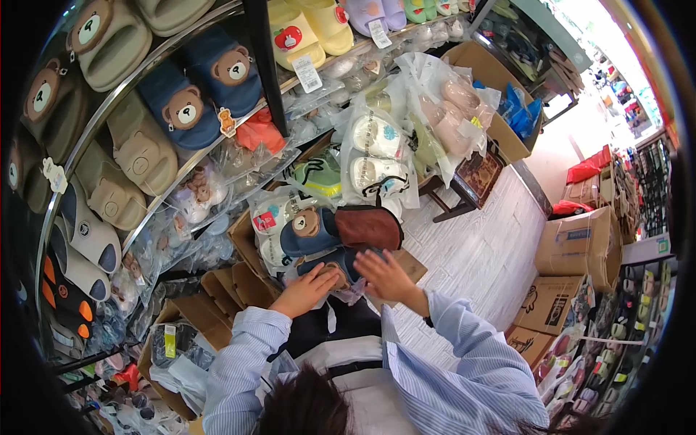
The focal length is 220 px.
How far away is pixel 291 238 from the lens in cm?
55.1

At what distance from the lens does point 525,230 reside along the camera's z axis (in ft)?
5.03

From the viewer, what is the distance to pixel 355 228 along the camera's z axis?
0.52 m

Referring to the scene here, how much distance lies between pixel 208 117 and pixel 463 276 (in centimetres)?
168.3

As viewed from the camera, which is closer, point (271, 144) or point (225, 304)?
point (271, 144)

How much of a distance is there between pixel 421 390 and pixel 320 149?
2.356 ft

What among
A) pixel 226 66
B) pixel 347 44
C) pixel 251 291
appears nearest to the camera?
pixel 226 66

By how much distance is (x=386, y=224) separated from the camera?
544 mm

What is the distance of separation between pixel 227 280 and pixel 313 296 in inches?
25.22

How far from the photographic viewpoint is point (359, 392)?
213 mm

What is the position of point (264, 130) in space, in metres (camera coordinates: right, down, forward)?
(-0.203, -0.184, 0.506)

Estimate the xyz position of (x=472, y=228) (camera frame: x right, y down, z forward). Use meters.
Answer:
(0.951, 0.180, 1.478)

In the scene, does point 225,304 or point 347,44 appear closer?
point 347,44

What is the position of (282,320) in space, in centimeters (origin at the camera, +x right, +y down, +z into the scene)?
(-12.5, 22.8, 38.3)

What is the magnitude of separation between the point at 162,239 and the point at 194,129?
379mm

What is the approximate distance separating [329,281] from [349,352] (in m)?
0.17

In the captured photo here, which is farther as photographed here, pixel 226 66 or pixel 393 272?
pixel 393 272

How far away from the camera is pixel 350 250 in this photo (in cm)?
52.8

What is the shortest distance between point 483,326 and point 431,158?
0.52 metres

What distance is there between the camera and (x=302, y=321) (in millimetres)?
724

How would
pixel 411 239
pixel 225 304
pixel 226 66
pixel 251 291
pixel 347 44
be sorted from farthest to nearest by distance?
pixel 411 239, pixel 251 291, pixel 225 304, pixel 347 44, pixel 226 66

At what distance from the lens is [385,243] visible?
53.3cm

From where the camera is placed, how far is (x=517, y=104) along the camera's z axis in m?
1.10
